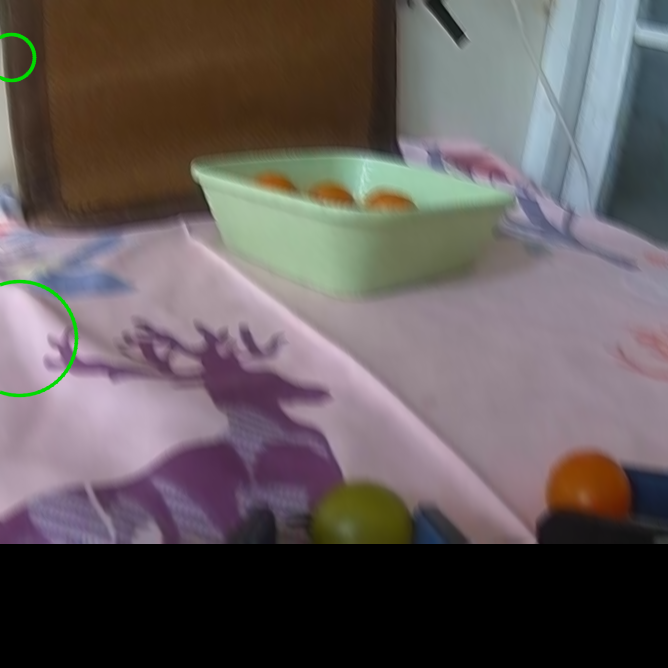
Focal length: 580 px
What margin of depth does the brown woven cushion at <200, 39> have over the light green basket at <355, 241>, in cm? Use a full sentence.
The brown woven cushion at <200, 39> is farther from the camera than the light green basket at <355, 241> by 19.7 centimetres.
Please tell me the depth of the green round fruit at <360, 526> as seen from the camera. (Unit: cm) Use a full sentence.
The z-distance from the camera to the green round fruit at <360, 526> is 13.2 centimetres.
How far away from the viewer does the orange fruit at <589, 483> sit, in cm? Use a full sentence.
The orange fruit at <589, 483> has a depth from the camera of 15.9 centimetres.
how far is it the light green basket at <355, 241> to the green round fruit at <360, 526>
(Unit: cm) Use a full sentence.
The estimated distance from the green round fruit at <360, 526> to the light green basket at <355, 241> is 17.4 centimetres.
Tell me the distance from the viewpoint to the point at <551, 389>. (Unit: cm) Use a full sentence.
The z-distance from the camera to the point at <551, 389> is 24.7 centimetres.
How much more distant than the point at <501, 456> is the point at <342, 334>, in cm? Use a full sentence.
The extra depth of the point at <342, 334> over the point at <501, 456> is 7.3 centimetres.
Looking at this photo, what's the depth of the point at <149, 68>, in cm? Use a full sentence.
Relative to the camera, the point at <149, 68> sits at a depth of 47.2 centimetres.
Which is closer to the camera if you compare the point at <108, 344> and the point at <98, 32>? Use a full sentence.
Between the point at <108, 344> and the point at <98, 32>, the one closer to the camera is the point at <108, 344>.
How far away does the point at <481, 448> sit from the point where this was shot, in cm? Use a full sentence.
The camera sees the point at <481, 448> at a depth of 20.0 centimetres.
